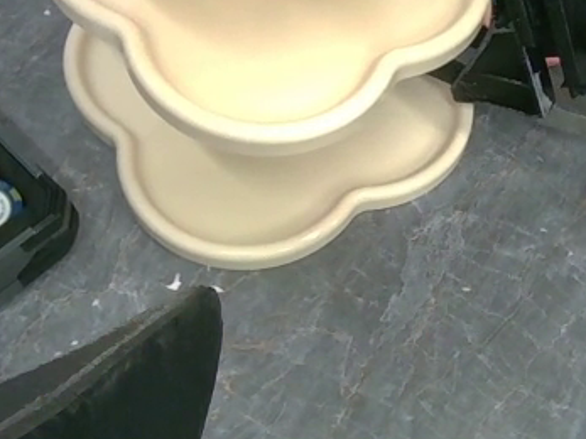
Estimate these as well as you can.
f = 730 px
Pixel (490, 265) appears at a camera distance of 47.4 cm.
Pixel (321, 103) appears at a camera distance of 37.6 cm.
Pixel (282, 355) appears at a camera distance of 45.2 cm.
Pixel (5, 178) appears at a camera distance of 46.2 cm.
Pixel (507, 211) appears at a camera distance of 49.2 cm.
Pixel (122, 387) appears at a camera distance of 10.9 cm.
